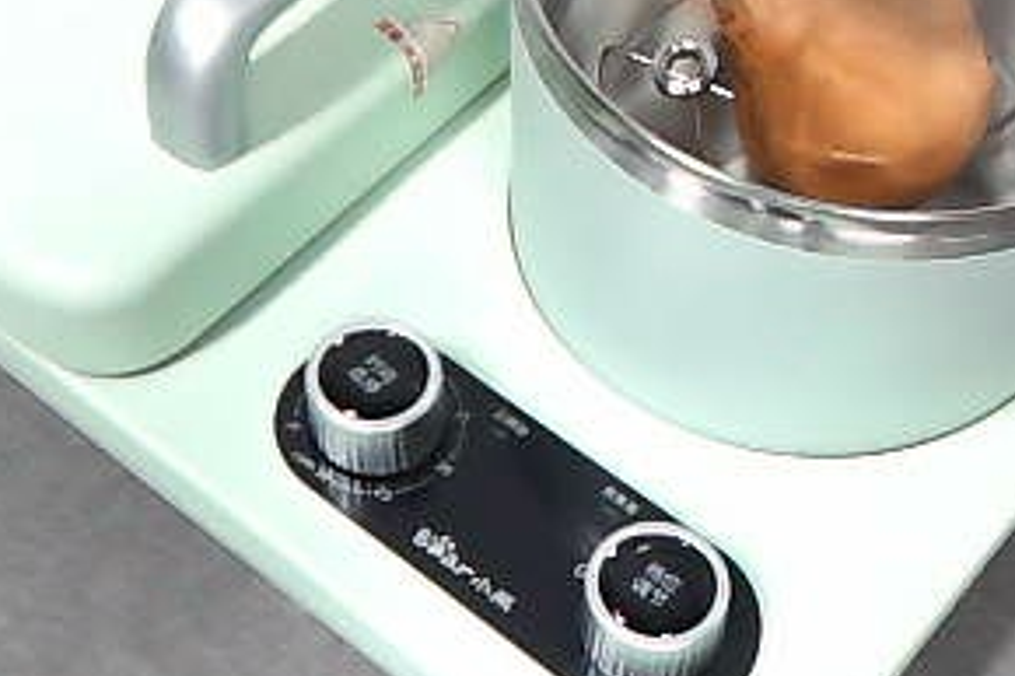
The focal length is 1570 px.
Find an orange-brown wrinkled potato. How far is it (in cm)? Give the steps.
Location: (859, 61)
Edges: (732, 60), (971, 6)
Apparent size = √((971 - 732)² + (60 - 6)²) = 245 px
Actual size ≈ 5.4 cm
Depth = focal length · actual size / apparent size = 1570 · 5.4 / 245 = 34.6 cm
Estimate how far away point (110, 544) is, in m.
0.437
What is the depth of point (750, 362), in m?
0.360
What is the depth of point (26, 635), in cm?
42.3
